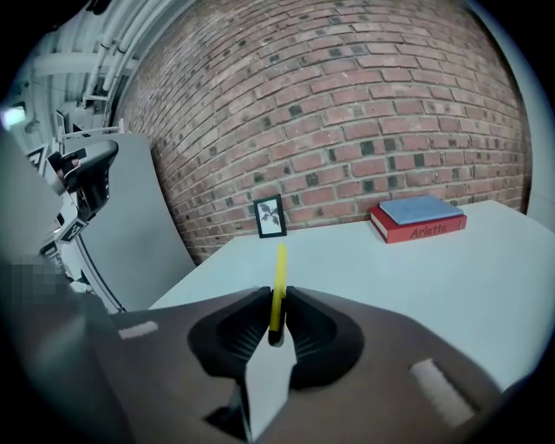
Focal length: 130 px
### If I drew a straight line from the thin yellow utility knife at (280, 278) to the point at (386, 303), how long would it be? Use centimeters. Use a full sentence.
The thin yellow utility knife at (280, 278) and the point at (386, 303) are 17.1 cm apart.

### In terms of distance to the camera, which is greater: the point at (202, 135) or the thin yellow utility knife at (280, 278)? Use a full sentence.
Given the point at (202, 135) and the thin yellow utility knife at (280, 278), the farther one from the lens is the point at (202, 135).

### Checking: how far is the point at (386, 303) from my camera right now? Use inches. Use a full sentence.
The distance between the lens and the point at (386, 303) is 5.4 in.

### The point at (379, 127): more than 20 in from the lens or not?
Nope.

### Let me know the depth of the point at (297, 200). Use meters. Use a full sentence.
The distance between the lens and the point at (297, 200) is 0.462 m.

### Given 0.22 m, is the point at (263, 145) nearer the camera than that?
Nope.

